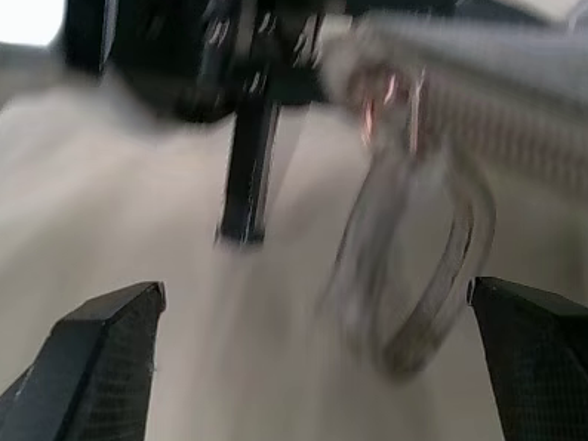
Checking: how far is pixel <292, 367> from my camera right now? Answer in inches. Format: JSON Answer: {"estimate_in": 6.5}
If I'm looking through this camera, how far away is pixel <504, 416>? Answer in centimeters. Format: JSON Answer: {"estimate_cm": 8.7}
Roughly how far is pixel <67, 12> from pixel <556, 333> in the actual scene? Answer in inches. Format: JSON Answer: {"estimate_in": 3.5}
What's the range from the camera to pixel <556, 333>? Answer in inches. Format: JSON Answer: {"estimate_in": 2.9}
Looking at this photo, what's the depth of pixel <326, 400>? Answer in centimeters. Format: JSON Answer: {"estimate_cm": 15.3}
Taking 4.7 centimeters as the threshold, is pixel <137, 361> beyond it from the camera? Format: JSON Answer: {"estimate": true}
